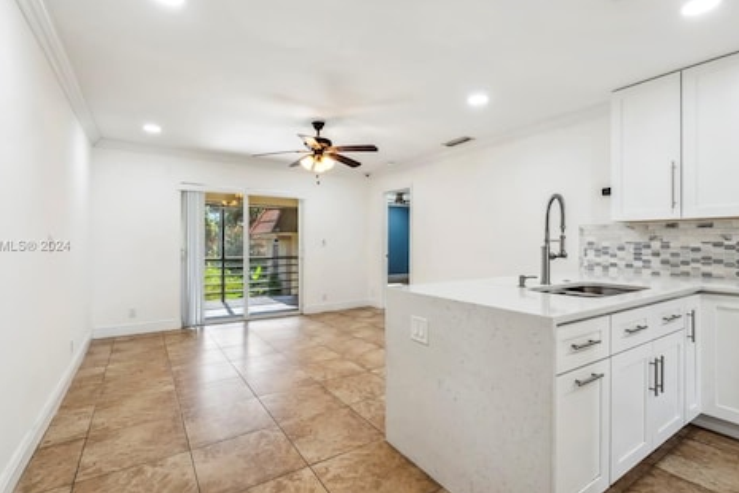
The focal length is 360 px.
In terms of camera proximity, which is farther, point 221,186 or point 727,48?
point 221,186

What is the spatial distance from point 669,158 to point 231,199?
18.7 feet

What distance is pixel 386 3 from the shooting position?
2057 mm

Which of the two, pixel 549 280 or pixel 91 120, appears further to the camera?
pixel 91 120

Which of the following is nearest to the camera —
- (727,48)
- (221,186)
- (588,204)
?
(727,48)

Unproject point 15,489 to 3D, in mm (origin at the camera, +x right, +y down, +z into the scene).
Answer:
(-1789, 1226, 1876)

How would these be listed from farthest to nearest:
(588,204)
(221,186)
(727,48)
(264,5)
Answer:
1. (221,186)
2. (588,204)
3. (727,48)
4. (264,5)

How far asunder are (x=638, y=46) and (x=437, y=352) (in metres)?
2.51

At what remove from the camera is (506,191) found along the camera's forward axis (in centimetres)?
449

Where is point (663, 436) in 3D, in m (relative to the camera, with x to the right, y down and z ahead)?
(1.65, 1.06, 2.01)

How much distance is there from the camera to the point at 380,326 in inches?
210

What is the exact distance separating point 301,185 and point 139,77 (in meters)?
3.41

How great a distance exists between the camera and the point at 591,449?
155 cm

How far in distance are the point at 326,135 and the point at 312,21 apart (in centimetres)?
235

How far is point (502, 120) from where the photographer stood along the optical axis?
399 cm

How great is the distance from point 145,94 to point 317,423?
3.20 meters

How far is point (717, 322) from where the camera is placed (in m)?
2.30

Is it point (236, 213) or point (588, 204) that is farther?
point (236, 213)

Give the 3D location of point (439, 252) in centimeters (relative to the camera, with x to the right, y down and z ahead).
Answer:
(108, 8, 553)

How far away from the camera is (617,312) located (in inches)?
66.0

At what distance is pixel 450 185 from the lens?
17.5 ft

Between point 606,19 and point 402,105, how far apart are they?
1785 millimetres

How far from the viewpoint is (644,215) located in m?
2.95
